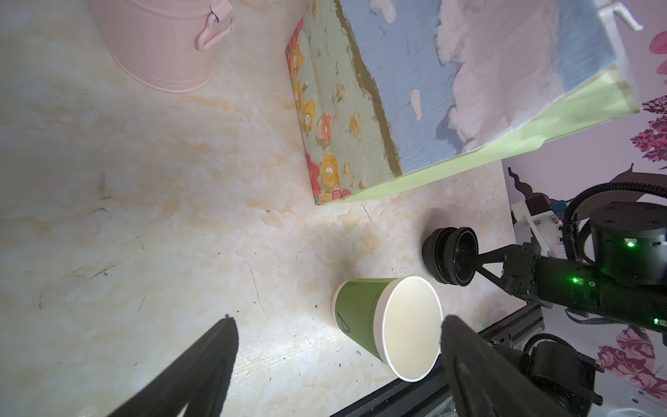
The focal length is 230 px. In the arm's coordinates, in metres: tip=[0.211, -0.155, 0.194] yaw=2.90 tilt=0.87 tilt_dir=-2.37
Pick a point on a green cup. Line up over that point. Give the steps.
Green cup: at (387, 313)
Spot straight below the gripper: (241, 289)
Gap right in the image ≈ 0.106 m
Gap up in the image ≈ -0.017 m
Image right, in the arm's axes = (cos(yaw), sin(yaw)) = (cos(2.90), sin(2.90)) = (-0.971, 0.239)
Image up, in the arm's axes = (-sin(yaw), cos(yaw)) = (-0.239, -0.971)
Move = gap right · image right + gap up · image up = 0.106 · (-0.971, 0.239) + (-0.017) · (-0.239, -0.971) = (-0.099, 0.042) m
Goal = tip + move = (0.211, -0.155) + (-0.099, 0.042) = (0.112, -0.113) m
Distance to move = √((-0.099)² + 0.042²) = 0.108 m
Lined up already (within 0.02 m)? 0.108 ≥ 0.02, so no
